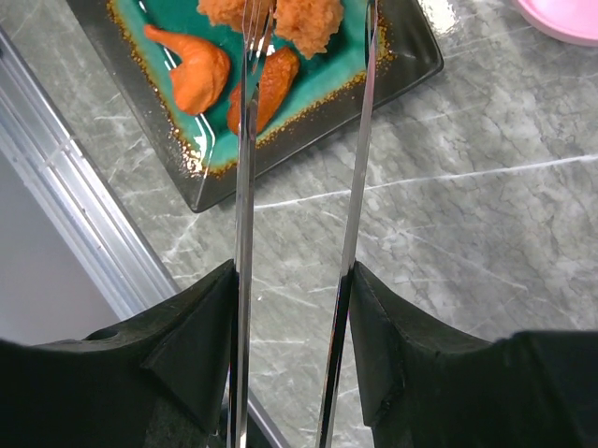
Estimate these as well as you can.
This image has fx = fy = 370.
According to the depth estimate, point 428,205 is 9.9 in from the camera.
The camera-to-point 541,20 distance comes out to 6.8 in.
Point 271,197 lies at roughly 11.5 in from the camera.
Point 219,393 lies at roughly 4.5 in from the camera.
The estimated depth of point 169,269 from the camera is 14.0 in.
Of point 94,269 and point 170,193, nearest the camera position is point 170,193.
